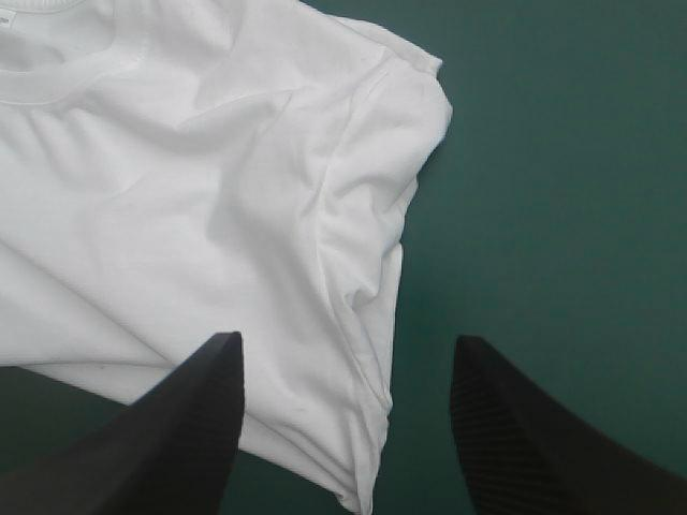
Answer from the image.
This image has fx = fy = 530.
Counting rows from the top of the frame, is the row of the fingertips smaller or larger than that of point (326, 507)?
smaller
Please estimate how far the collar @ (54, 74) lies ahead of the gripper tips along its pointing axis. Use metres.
0.24 metres
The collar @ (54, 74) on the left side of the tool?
yes
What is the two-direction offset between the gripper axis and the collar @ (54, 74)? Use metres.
0.18 metres to the left and 0.05 metres up
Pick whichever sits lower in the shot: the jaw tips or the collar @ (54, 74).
the jaw tips
